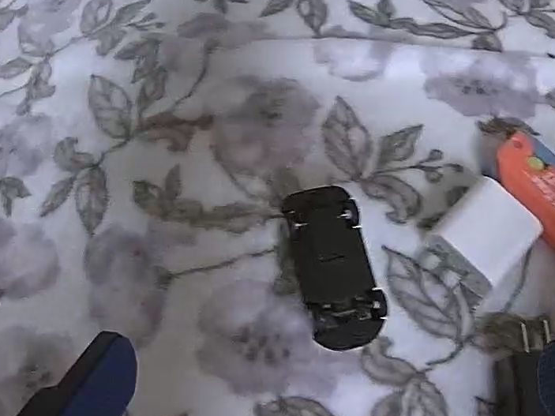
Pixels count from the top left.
Query: Pretend the robot grabs the black toy car and brings it to the orange eraser. Does the gripper carry it left or right in the frame?
A: right B: left
Result: A
Query: Can you confirm whether the black toy car is wider than 2 centimetres?
A: Yes B: No
Result: A
Query: Vertically in the frame, which direction is the orange eraser from the black block located at (522, 407): down or up?
A: down B: up
Result: B
Query: which direction does the black toy car need to be dragged to reach the white charger, right or left?
A: left B: right
Result: B
Query: State which way the black block located at (522, 407) must move sideways for it to be horizontally centred in the photo.
A: right B: left
Result: B
Query: Which vertical direction in the frame gets the orange eraser over to the black toy car?
A: down B: up
Result: A
Query: Which way does the white charger have to go in the picture to reach the black block located at (522, 407)? Up or down?
A: up B: down
Result: B
